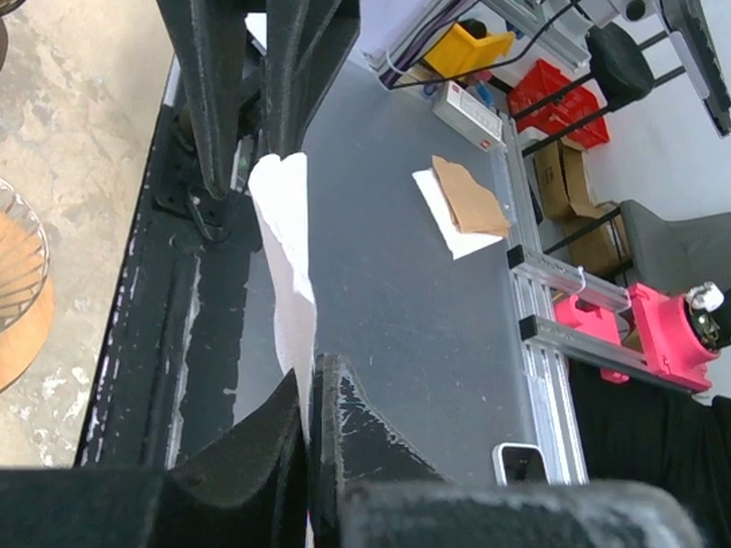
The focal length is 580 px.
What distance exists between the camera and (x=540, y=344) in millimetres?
783

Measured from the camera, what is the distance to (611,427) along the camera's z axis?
909mm

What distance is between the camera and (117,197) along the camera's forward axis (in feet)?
1.692

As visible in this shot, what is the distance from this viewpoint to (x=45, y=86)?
519 millimetres

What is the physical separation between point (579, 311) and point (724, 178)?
2027mm

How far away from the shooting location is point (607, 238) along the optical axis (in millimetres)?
2340

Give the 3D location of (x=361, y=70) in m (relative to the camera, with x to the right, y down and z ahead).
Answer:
(-0.006, -0.291, 0.825)

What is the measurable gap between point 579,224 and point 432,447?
219.7 centimetres

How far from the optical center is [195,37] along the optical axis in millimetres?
166

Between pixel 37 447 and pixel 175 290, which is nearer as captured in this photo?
pixel 37 447

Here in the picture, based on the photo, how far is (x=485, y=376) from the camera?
0.700 m

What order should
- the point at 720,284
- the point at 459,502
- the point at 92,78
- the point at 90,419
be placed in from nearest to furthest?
1. the point at 459,502
2. the point at 90,419
3. the point at 92,78
4. the point at 720,284

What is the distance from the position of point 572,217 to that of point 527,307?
6.403 ft

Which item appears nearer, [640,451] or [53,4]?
[53,4]

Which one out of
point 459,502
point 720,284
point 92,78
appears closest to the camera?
point 459,502

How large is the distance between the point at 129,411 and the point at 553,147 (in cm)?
265.8

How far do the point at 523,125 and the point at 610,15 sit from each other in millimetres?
2087

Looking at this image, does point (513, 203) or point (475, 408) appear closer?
point (475, 408)

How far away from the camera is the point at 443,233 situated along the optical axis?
76.2 centimetres

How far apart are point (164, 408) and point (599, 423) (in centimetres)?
69.4

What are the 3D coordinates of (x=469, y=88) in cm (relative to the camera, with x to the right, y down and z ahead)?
(17.1, -30.7, 95.6)

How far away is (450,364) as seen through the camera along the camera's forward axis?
26.52 inches

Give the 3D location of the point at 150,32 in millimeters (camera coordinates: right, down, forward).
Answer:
(-236, -264, 624)
